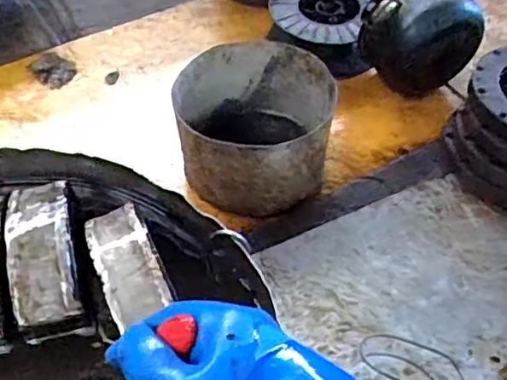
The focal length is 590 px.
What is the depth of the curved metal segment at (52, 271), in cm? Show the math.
Opposite edges: (27, 189), (52, 336)
Physical size ≈ 15.1 cm
Size in the image = √((52 − 27)² + (336 − 189)²) = 149 px
Distance = focal length × physical size / size in the image = 590 × 15.1 / 149 = 59.8 cm
